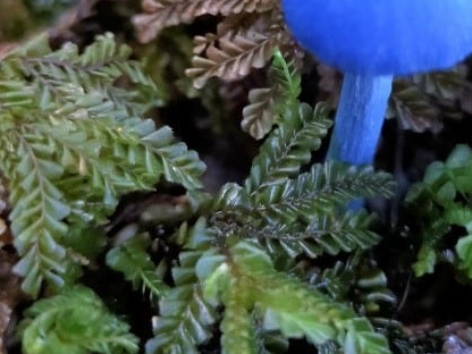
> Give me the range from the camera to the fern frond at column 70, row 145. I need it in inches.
6.0 inches
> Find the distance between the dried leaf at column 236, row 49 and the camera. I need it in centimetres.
16.4 centimetres
